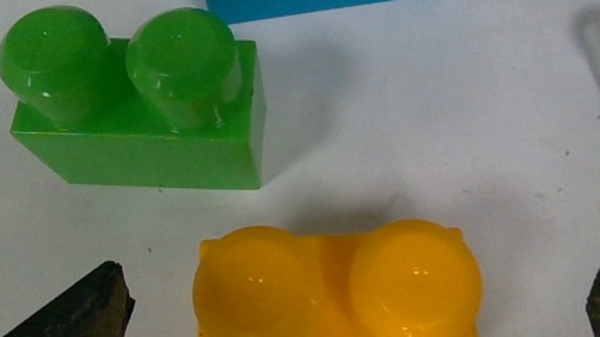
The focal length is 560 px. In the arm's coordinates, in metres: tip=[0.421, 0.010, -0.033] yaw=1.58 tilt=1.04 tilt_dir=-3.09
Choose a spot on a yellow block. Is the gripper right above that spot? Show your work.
Yellow block: at (336, 301)
Where the gripper would land: (353, 298)
Error right in the image ≈ -0.003 m
Error up in the image ≈ 0.003 m
Image right, in the arm's axes = (cos(yaw), sin(yaw)) = (cos(1.58), sin(1.58)) = (-0.009, 1.000)
Image up, in the arm's axes = (-sin(yaw), cos(yaw)) = (-1.000, -0.009)
Move = error right × image right + error up × image up = -0.003 × (-0.009, 1.000) + 0.003 × (-1.000, -0.009) = (-0.003, -0.003) m
Target = tip + move = (0.421, 0.010) + (-0.003, -0.003) = (0.418, 0.007) m
Distance to move = √((-0.003)² + (-0.003)²) = 0.004 m
Lined up (within 0.02 m)? 0.004 < 0.02, so yes
